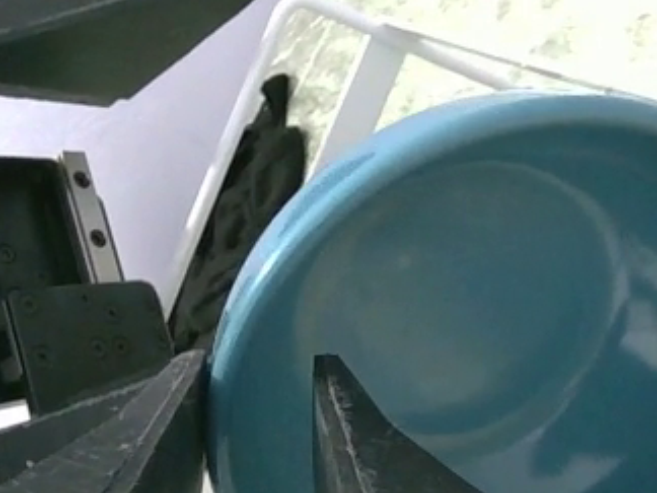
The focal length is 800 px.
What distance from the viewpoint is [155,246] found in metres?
0.793

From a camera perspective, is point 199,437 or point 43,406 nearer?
point 199,437

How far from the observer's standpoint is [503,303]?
177 mm

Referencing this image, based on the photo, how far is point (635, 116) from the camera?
134 millimetres

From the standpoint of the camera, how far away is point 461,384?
0.183 meters

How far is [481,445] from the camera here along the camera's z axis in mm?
186

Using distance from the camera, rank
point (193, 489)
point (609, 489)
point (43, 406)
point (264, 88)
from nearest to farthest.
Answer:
point (193, 489) < point (609, 489) < point (43, 406) < point (264, 88)

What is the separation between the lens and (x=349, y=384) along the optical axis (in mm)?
126

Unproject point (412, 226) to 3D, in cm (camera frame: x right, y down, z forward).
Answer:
(1.7, -0.4, 16.5)

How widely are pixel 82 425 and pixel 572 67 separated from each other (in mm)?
242

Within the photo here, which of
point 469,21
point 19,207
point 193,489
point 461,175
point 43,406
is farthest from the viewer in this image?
point 469,21

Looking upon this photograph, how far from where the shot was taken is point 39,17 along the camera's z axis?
19.7cm

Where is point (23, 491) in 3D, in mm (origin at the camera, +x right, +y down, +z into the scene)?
(-32, 26, 82)

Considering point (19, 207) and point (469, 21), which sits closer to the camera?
point (19, 207)

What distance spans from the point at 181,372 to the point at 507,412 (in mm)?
88

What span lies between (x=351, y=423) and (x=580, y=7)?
0.279 meters

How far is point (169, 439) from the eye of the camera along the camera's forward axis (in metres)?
0.104

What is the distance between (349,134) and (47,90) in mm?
91

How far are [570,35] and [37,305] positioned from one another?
9.50 inches

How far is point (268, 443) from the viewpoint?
0.520 ft

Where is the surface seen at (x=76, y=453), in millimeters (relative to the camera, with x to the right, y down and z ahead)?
(-30, 25, 94)

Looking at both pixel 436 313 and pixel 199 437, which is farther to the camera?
pixel 436 313

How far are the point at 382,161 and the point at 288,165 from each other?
0.443 m
